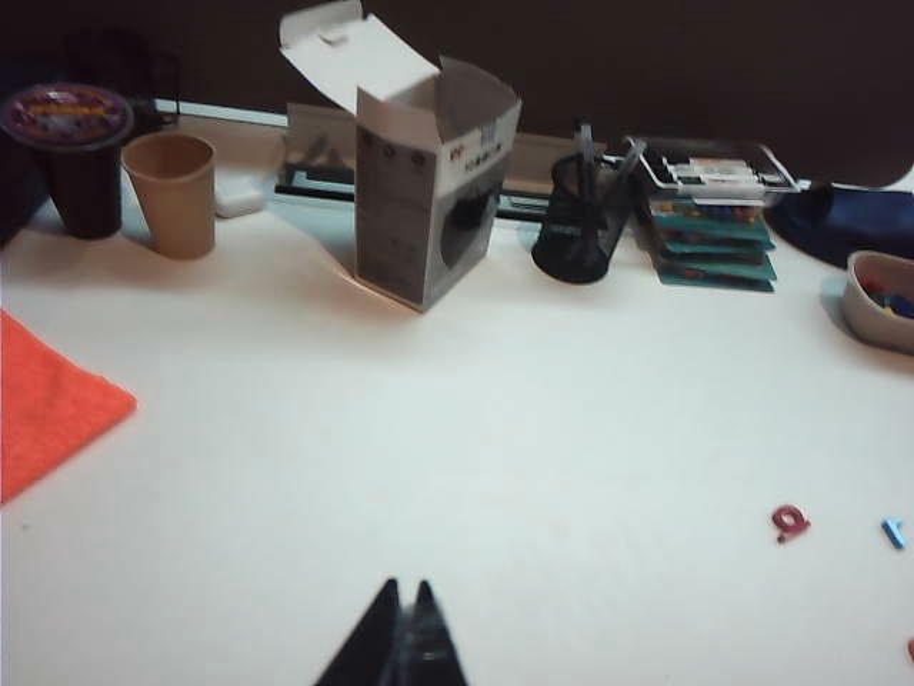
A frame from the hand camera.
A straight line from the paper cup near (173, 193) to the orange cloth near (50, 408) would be 7.7 inches long.
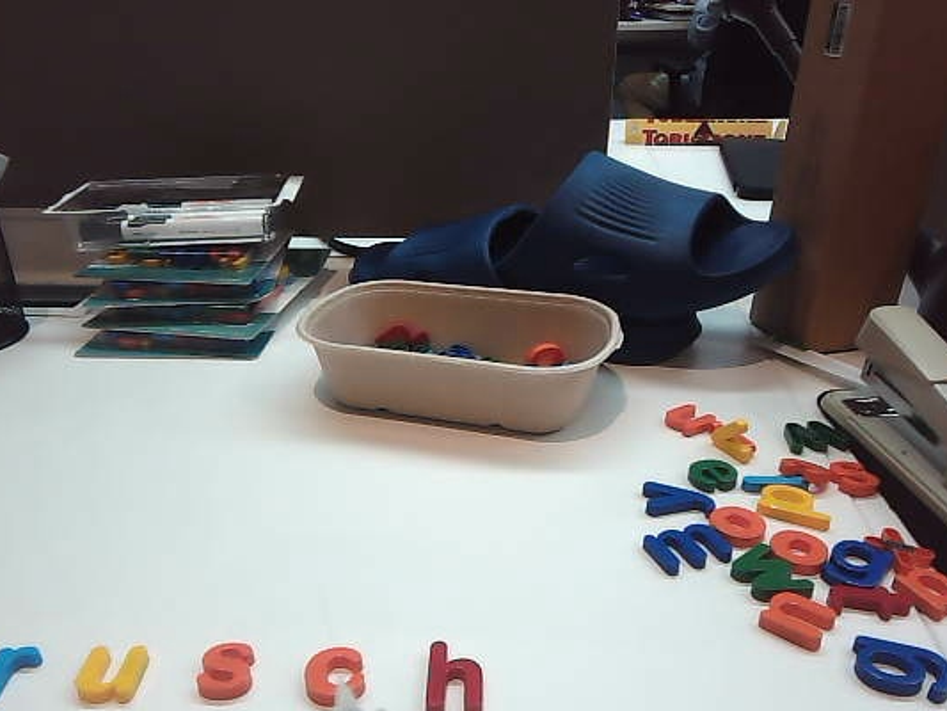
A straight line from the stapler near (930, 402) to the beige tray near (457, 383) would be 9.2 inches long.
